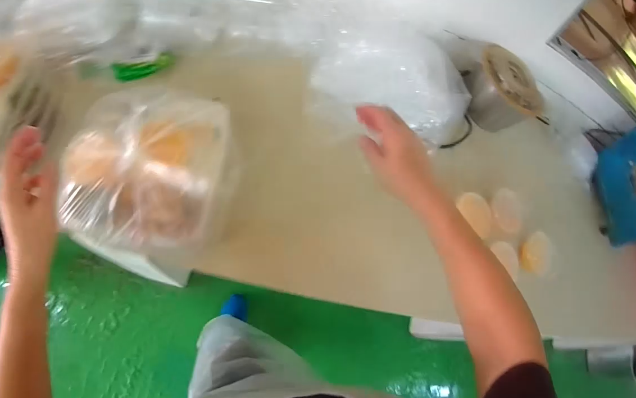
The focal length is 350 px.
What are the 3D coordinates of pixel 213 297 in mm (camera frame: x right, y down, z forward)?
(-403, 391, 1277)

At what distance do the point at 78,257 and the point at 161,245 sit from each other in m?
1.00

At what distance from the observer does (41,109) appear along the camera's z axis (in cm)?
45.8

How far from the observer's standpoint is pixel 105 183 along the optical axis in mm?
379

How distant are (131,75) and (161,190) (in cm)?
34.1

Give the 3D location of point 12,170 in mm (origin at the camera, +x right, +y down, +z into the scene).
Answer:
(-266, -29, 216)

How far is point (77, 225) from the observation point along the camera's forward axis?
38.5 centimetres

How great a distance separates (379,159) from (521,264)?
0.51 m

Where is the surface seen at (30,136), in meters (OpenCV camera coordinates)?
(-0.282, -0.068, 0.253)

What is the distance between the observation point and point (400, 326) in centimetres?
132.1

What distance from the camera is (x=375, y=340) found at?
1252mm

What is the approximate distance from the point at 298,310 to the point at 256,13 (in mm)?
954

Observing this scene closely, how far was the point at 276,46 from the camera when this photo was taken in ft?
1.96

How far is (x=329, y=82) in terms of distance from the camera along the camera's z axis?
2.003 ft

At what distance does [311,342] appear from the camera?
118.8 cm

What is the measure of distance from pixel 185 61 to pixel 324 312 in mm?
945

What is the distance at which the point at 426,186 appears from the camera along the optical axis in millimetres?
362

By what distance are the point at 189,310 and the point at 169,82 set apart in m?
0.92
